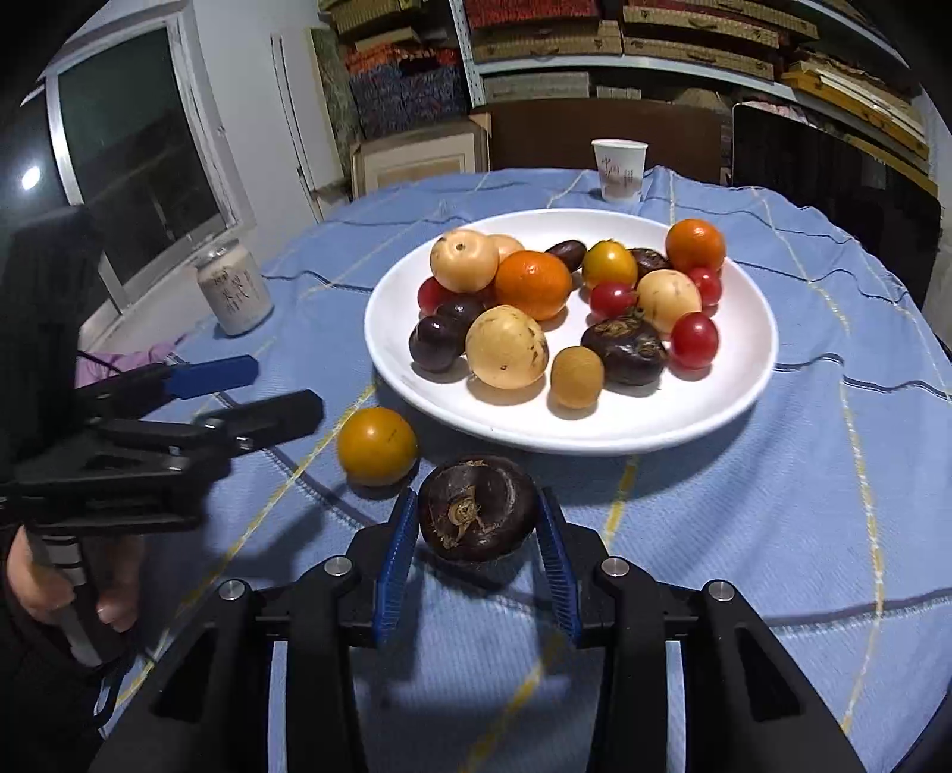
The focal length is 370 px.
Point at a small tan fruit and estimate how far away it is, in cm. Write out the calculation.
Location: (576, 366)
Edge pixels: (577, 346), (577, 408)
Size in pixels = 408 - 346 = 62 px
Real size ≈ 2.9 cm
Depth = focal length * real size / size in pixels = 370 * 2.9 / 62 = 17.3 cm
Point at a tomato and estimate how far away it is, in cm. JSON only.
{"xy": [695, 339], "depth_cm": 16.3}
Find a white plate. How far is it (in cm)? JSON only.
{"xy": [679, 411], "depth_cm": 15.8}
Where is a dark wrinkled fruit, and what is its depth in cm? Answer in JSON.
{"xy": [477, 503], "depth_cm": 11.3}
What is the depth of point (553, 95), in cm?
93.3
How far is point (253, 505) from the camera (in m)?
0.174
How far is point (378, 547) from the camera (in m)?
0.086
